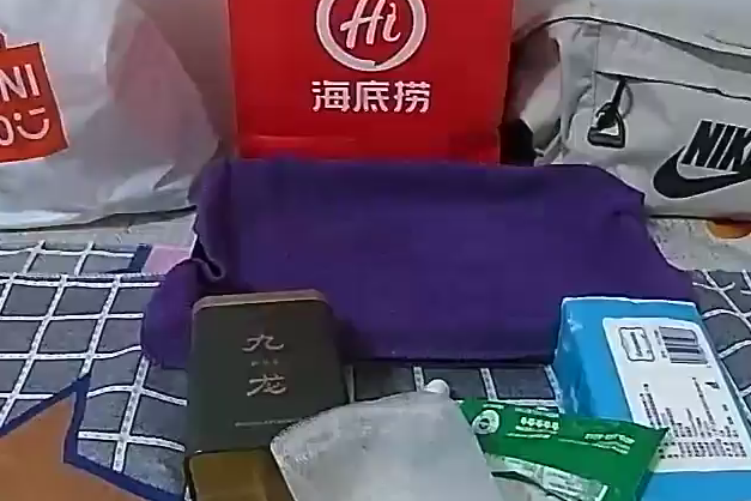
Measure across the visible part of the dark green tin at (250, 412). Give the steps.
Physical size ≈ 6.4 cm
Endpoints: (186, 412), (320, 412)
Size in the image = 320 − 186 = 134 px
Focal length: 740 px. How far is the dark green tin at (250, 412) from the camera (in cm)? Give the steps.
Depth = focal length × physical size ÷ size in the image = 740 × 6.4 ÷ 134 = 35.3 cm
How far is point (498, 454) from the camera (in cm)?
35.4
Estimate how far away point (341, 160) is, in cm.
61.4
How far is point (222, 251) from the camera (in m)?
0.504
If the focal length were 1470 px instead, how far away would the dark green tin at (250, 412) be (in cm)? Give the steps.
Depth = focal length × physical size ÷ size in the image = 1470 × 6.4 ÷ 134 = 70.2 cm
